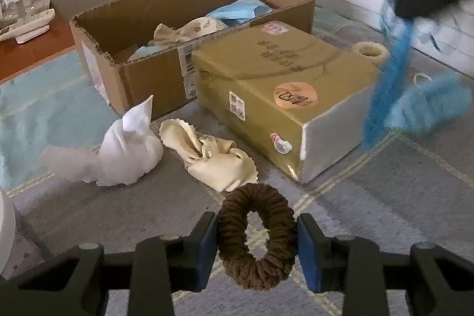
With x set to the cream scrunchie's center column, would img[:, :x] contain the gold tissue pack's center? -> yes
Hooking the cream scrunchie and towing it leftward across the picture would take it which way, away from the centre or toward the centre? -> toward the centre
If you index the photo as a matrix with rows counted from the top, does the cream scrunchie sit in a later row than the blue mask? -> no
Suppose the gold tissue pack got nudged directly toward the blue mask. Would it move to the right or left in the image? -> right
